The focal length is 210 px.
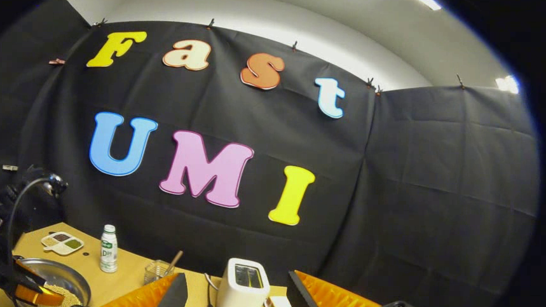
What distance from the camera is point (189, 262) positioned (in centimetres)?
77.8

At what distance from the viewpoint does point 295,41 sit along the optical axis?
51.01 inches

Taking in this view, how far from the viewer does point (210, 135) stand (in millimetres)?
905

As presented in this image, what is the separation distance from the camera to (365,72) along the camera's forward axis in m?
1.360

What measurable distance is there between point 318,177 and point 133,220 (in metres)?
0.939

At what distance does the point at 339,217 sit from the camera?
103.7cm

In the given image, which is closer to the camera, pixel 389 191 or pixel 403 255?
pixel 403 255

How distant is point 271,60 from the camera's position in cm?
107.3

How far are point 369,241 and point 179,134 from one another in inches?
43.26

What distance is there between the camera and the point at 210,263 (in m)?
0.806

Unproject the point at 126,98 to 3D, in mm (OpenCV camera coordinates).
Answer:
(-668, -333, 762)

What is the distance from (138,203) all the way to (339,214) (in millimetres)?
1030

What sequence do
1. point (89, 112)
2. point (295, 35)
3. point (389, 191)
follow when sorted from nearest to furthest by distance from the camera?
point (89, 112) → point (389, 191) → point (295, 35)

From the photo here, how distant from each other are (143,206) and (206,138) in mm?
468

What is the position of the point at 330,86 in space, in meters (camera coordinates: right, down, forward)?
(0.353, -0.464, 1.142)

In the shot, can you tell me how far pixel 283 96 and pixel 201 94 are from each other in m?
0.410

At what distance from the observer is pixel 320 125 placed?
1071 millimetres

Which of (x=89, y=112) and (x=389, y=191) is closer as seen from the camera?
(x=89, y=112)

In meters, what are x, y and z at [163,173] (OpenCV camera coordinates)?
(-0.487, 0.092, 0.819)

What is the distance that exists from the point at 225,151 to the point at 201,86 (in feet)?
1.315

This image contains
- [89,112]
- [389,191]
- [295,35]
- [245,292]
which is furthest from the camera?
[295,35]

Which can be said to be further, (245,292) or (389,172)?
(389,172)

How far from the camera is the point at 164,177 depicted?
2.688 ft
